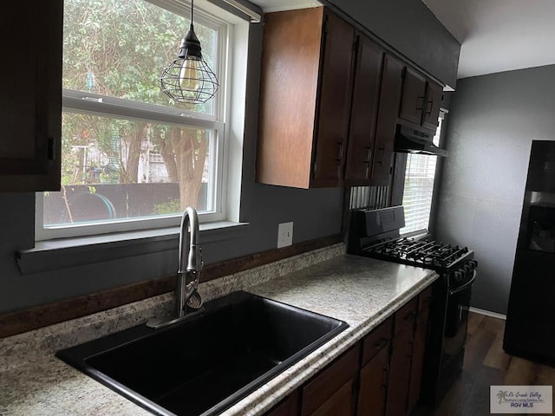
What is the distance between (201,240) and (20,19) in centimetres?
106

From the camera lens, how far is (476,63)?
4020mm

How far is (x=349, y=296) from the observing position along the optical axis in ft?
6.29

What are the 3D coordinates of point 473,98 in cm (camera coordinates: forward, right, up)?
(452, 209, 117)

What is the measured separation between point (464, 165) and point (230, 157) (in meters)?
3.51

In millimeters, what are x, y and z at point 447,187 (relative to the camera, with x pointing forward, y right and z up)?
(4730, 1908, 228)

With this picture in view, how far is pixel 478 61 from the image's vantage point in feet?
13.0

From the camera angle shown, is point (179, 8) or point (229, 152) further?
point (229, 152)

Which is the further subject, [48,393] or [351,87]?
[351,87]

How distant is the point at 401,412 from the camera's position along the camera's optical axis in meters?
2.33

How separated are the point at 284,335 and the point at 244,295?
25 cm

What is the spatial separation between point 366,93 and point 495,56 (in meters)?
2.33

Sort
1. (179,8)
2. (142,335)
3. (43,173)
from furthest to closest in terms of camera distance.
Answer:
(179,8)
(142,335)
(43,173)

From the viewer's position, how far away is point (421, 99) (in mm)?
2844

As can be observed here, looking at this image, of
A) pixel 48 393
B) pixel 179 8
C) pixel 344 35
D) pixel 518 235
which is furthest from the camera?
pixel 518 235

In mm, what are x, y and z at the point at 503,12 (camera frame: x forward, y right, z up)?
(2768, 1480, 1281)

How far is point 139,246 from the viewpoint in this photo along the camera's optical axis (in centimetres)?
148

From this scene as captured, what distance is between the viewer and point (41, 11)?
2.68 ft

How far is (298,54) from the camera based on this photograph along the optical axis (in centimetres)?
184

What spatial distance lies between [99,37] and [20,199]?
0.60 m

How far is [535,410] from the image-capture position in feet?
9.18

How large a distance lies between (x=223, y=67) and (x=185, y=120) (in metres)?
0.34

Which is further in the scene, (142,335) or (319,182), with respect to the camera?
(319,182)
